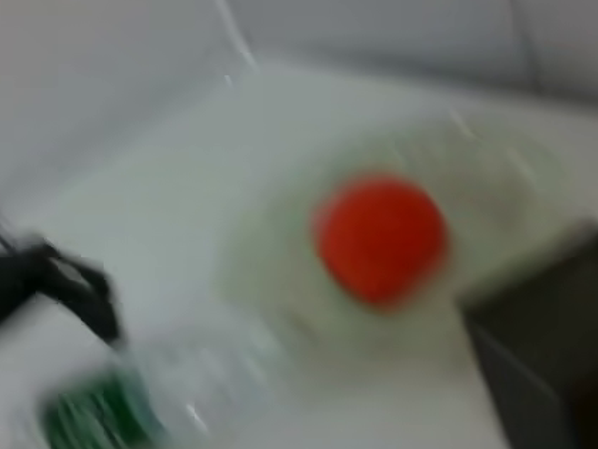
Quick one: depth of the point at (337,442)?
A. 710 mm
B. 1018 mm
C. 495 mm
Answer: C
Quick one: depth of the point at (51,13)?
A. 632 mm
B. 887 mm
C. 1747 mm
D. 1245 mm
Answer: B
Quick one: depth of the point at (385,9)?
A. 465 mm
B. 1328 mm
C. 2242 mm
D. 786 mm
Answer: D
Quick one: depth of the point at (236,53)?
A. 2086 mm
B. 1013 mm
Answer: B
